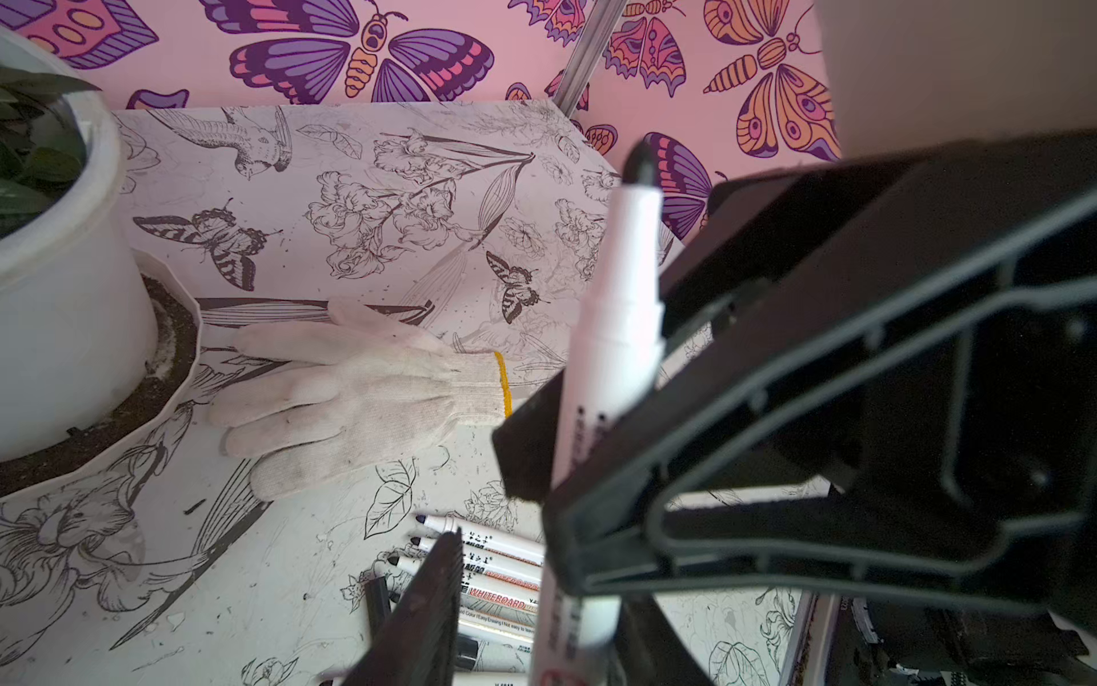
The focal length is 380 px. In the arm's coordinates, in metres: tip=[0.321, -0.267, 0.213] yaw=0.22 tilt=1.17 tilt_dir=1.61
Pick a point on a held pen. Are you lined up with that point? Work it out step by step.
Held pen: at (623, 267)
Spot straight below the gripper: (530, 553)
Gap right in the image ≈ -0.016 m, ignoring height (the point only appears right of the landing spot because of the viewpoint)
Gap up in the image ≈ 0.021 m
Image right, in the arm's axes = (cos(yaw), sin(yaw)) = (cos(0.22), sin(0.22)) = (0.976, 0.218)
Image up, in the arm's axes = (-sin(yaw), cos(yaw)) = (-0.218, 0.976)
Move = gap right · image right + gap up · image up = -0.016 · (0.976, 0.218) + 0.021 · (-0.218, 0.976) = (-0.020, 0.017) m
Target = tip + move = (0.321, -0.267) + (-0.020, 0.017) = (0.301, -0.250) m
Distance to move = √((-0.020)² + 0.017²) = 0.026 m
Lined up (within 0.02 m)? 0.026 ≥ 0.02, so no
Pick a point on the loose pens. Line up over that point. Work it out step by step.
Loose pens: at (498, 564)
Spot straight below the gripper: (530, 553)
Gap right in the image ≈ 0.059 m, ignoring height (the point only appears left of the landing spot because of the viewpoint)
Gap up in the image ≈ 0.029 m, ignoring height (the point only appears below the landing spot because of the viewpoint)
Image right, in the arm's axes = (cos(yaw), sin(yaw)) = (cos(0.22), sin(0.22)) = (0.976, 0.218)
Image up, in the arm's axes = (-sin(yaw), cos(yaw)) = (-0.218, 0.976)
Move = gap right · image right + gap up · image up = 0.059 · (0.976, 0.218) + 0.029 · (-0.218, 0.976) = (0.051, 0.041) m
Target = tip + move = (0.321, -0.267) + (0.051, 0.041) = (0.372, -0.226) m
Distance to move = √(0.051² + 0.041²) = 0.065 m
Lined up to begin with (within 0.02 m)? 0.065 ≥ 0.02, so no
